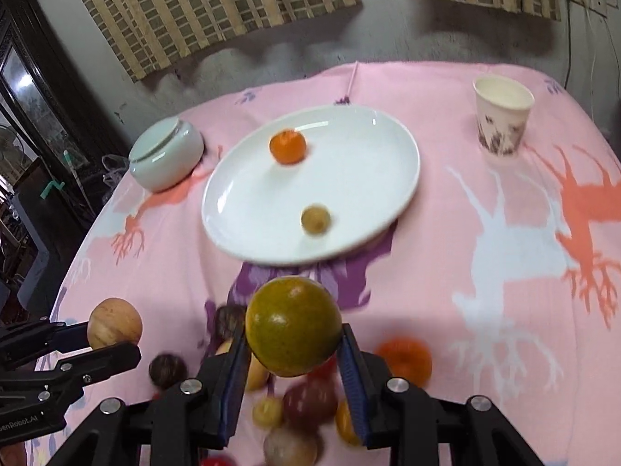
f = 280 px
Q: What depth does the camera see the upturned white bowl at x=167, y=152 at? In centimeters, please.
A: 38.9 centimeters.
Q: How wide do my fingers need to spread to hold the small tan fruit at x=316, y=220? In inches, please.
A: 1.1 inches.
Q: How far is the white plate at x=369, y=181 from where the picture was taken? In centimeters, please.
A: 29.7 centimeters.
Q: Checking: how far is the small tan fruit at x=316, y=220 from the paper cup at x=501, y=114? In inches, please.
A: 8.9 inches.
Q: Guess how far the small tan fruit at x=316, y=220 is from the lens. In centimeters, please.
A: 26.7 centimeters.
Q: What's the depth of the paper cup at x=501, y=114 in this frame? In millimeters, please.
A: 201 millimeters.
